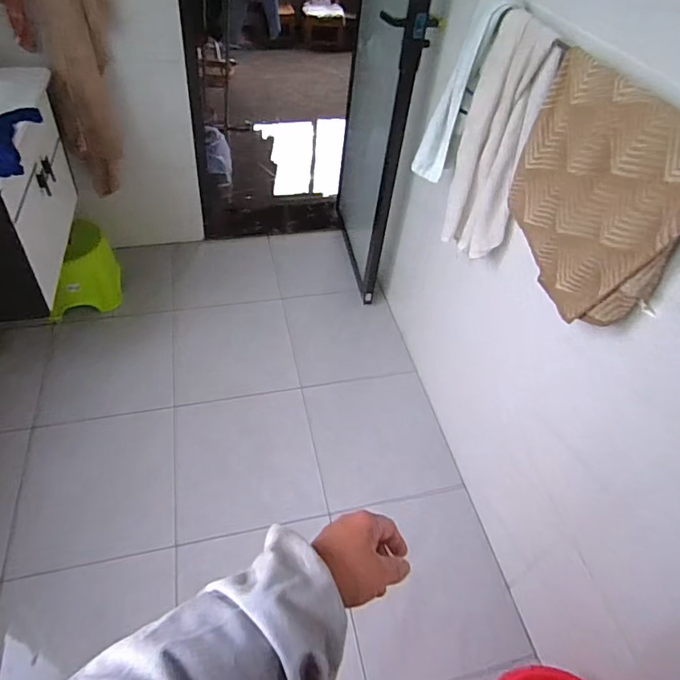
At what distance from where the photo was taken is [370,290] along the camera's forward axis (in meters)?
1.748

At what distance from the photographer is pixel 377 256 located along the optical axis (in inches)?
65.25

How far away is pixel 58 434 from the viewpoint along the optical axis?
1515 mm

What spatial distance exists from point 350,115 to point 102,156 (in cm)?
87.2

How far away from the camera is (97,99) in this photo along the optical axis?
142.7 cm

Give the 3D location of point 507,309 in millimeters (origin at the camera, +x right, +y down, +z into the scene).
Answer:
(357, -75, 1095)

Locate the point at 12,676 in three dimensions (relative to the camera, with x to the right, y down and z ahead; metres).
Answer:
(-0.699, 0.695, 1.185)

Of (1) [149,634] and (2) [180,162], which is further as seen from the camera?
(2) [180,162]

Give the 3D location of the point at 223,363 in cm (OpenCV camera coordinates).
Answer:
(-38.6, 6.2, 168.6)

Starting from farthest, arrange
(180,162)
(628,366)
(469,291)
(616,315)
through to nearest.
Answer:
(180,162)
(469,291)
(628,366)
(616,315)

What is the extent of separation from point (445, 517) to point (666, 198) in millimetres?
1058

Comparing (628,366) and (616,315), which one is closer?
(616,315)

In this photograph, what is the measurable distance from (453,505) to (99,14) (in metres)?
1.672

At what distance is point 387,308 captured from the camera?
183.6 centimetres

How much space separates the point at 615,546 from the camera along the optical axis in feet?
3.121

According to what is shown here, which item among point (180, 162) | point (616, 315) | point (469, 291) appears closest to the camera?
point (616, 315)

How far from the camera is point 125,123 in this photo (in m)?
1.584

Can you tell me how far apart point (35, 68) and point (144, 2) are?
0.368m

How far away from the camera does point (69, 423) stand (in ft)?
5.040

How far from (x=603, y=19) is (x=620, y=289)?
515 mm

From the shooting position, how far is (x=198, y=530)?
1.388m

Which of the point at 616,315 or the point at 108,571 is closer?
the point at 616,315

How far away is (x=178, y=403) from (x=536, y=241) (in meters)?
1.141
